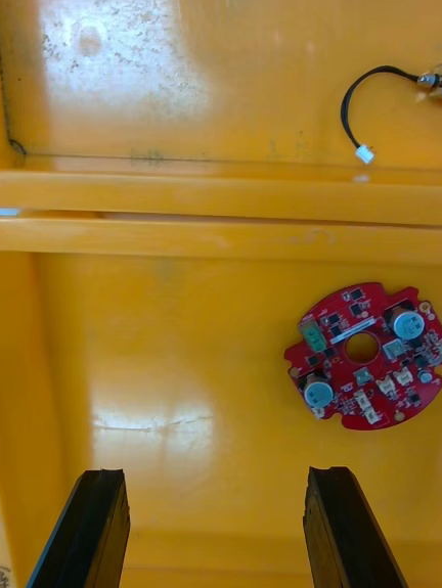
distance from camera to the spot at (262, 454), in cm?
27.7 cm.
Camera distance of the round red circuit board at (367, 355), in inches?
9.6 in.
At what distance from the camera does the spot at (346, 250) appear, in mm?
162 mm.
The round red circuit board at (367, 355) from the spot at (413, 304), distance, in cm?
4.1 cm.
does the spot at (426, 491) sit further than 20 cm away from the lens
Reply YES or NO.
YES.
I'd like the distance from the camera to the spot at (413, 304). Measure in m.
0.227 m.
